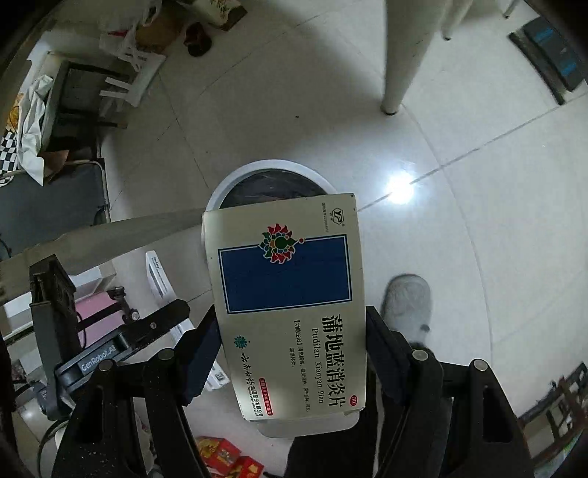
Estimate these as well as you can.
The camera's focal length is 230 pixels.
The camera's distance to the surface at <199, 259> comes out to 71.6 cm.
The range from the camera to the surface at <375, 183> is 50.3 cm.
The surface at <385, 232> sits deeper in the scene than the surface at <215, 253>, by 42.1 cm.
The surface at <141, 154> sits 72.7 cm from the camera.
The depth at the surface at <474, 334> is 49.0 cm.
